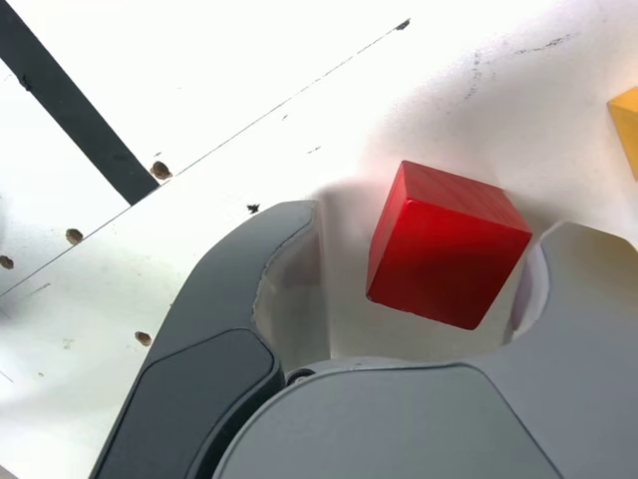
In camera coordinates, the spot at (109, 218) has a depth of 7 in.
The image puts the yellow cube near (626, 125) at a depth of 5 in.
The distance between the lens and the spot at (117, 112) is 6 in.
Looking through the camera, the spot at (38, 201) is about 7 in away.
